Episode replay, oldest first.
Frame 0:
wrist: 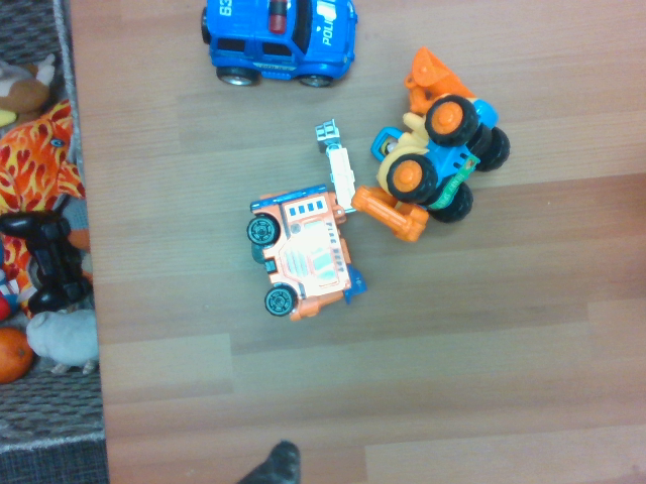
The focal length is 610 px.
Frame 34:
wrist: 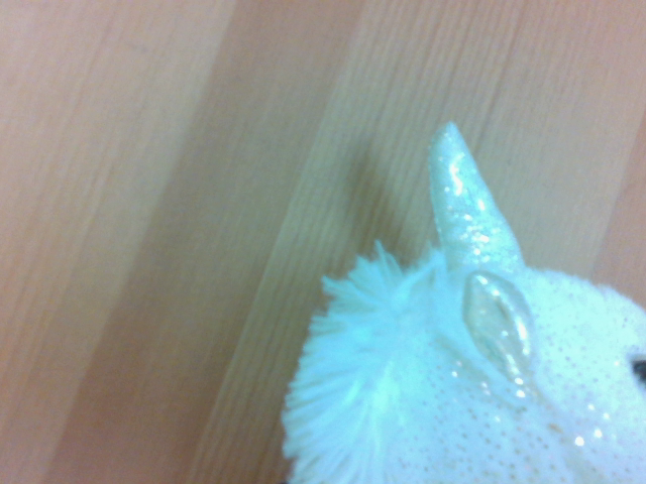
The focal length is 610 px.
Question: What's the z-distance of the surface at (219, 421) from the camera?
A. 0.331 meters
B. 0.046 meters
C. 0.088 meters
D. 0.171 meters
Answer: D

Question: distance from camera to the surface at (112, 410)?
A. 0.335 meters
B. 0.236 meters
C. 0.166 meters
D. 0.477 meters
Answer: C

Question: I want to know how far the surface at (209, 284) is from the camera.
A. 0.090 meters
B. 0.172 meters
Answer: B

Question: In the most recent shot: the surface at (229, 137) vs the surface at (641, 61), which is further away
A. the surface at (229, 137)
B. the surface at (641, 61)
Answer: B

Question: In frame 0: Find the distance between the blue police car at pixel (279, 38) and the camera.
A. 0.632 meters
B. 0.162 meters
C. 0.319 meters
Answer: C

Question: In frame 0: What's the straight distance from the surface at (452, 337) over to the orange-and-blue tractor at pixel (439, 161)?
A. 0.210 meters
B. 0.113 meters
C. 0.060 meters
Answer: B

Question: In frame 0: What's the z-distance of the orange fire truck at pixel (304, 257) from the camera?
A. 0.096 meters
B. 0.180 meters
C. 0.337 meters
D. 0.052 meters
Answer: C

